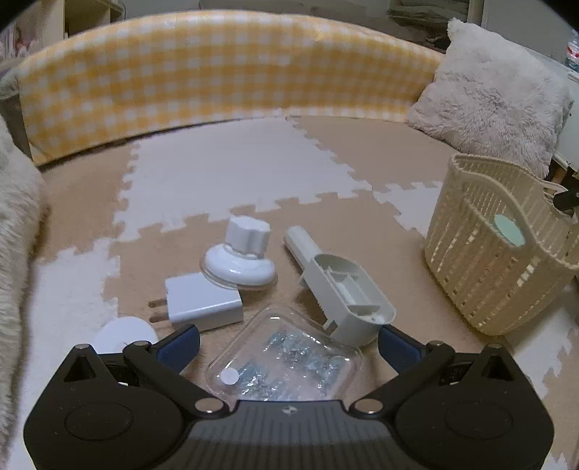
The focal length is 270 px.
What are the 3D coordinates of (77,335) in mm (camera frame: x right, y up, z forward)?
(-156, -53, 150)

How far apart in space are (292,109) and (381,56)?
8.91 inches

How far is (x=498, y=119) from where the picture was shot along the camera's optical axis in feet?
1.232

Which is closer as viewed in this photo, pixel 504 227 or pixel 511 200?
pixel 511 200

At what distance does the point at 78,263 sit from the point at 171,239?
0.097m

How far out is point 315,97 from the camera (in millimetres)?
466

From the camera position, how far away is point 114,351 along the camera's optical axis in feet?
0.436

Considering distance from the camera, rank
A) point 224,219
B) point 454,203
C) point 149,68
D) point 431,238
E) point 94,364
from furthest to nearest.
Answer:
point 149,68, point 224,219, point 431,238, point 454,203, point 94,364

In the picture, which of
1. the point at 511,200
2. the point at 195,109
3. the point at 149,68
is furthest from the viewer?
the point at 195,109

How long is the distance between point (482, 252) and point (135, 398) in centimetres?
20.0

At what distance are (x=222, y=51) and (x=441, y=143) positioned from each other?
19.33 inches

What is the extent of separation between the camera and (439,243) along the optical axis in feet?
0.636

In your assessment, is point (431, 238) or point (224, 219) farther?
point (224, 219)

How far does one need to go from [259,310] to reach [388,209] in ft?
0.617

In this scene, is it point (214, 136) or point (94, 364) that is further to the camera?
point (214, 136)

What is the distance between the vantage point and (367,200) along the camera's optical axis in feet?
0.945

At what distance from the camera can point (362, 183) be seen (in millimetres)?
316

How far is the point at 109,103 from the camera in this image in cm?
32.0

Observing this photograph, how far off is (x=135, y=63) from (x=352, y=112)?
0.449 m

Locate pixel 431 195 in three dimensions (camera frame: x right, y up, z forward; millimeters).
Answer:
(191, 91, 316)

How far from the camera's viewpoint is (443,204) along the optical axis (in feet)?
0.597

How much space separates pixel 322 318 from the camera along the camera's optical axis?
0.595ft

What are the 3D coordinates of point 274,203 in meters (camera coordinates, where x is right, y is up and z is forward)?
(-0.014, 0.061, 0.270)
